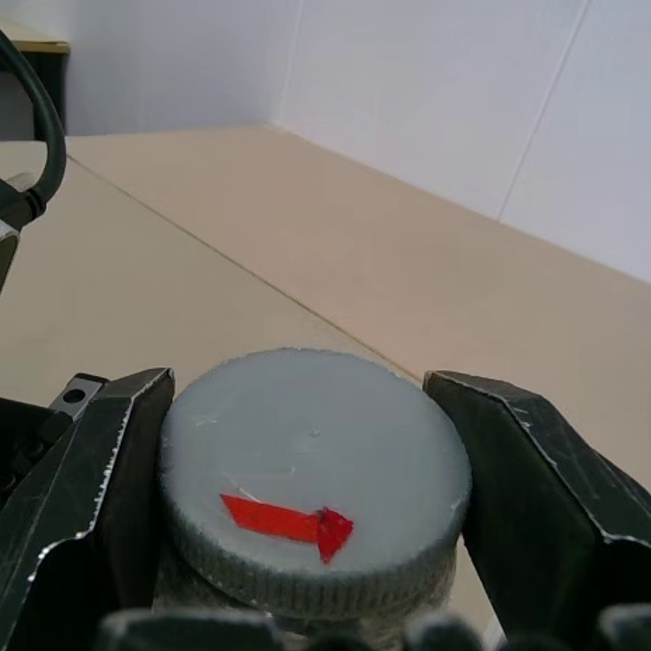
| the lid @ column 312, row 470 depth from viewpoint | 0.08m |
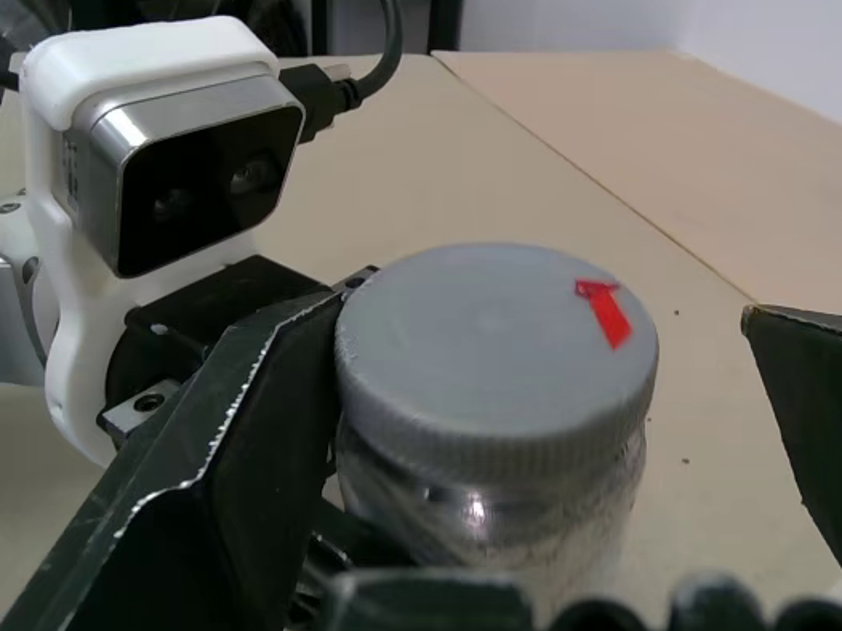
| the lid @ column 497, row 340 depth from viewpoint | 0.09m |
